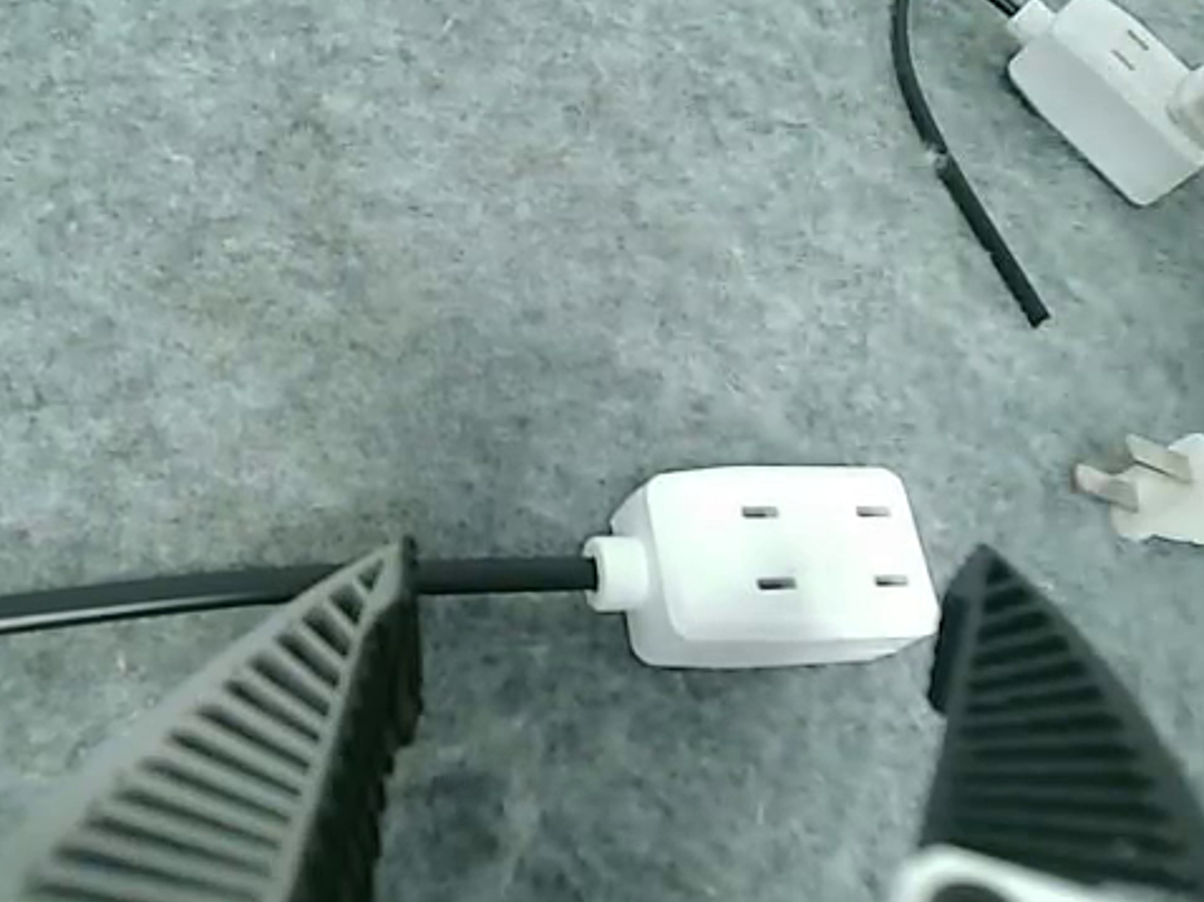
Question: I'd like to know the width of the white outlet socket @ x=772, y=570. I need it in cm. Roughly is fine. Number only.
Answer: 3

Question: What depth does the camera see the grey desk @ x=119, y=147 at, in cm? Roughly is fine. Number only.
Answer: 20

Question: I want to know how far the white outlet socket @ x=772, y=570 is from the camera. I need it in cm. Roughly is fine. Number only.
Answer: 18

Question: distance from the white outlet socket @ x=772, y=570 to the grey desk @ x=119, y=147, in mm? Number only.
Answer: 132

